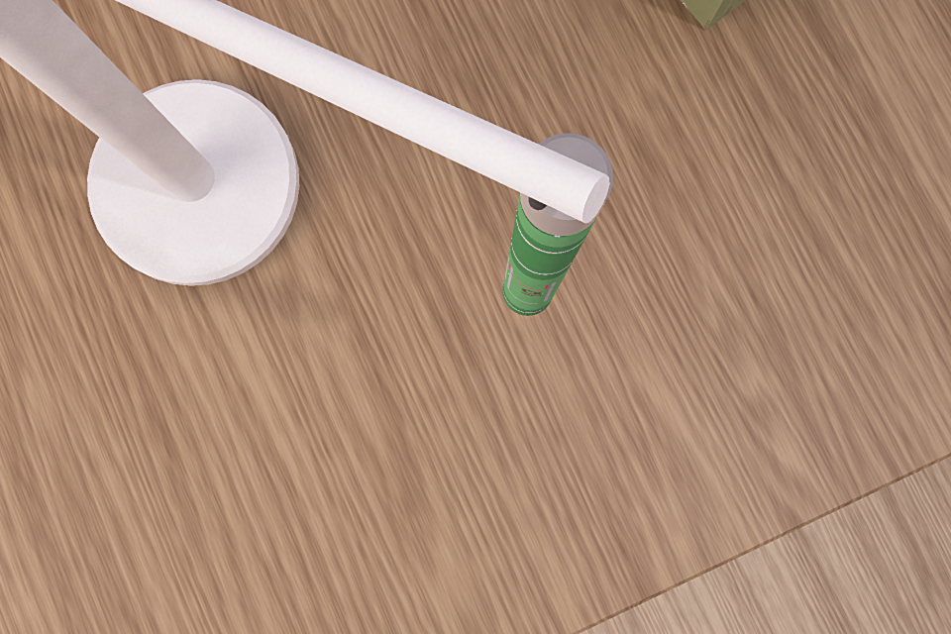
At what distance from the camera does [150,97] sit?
0.47 m

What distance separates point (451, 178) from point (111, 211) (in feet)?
0.56

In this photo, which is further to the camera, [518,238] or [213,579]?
[213,579]

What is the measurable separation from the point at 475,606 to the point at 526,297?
265 millimetres

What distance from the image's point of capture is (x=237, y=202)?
0.46m

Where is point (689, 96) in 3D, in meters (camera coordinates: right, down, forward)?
(0.111, -0.114, 0.484)

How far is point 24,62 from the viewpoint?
0.29m

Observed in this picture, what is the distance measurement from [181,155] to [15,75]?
0.14m

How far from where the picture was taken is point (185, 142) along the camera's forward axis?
42.0 cm

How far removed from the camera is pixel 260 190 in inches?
18.23

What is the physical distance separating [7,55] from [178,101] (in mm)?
185

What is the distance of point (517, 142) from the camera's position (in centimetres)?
13.3

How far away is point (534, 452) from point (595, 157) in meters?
0.33

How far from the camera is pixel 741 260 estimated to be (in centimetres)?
47.3

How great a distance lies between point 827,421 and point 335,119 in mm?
292

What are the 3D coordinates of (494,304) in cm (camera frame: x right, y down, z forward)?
(1.0, -0.6, 47.0)

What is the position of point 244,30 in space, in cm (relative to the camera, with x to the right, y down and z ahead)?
(-3.8, -4.7, 15.1)

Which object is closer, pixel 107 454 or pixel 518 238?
pixel 518 238

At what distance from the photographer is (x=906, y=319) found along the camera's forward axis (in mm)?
469

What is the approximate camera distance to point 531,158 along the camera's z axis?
131 millimetres
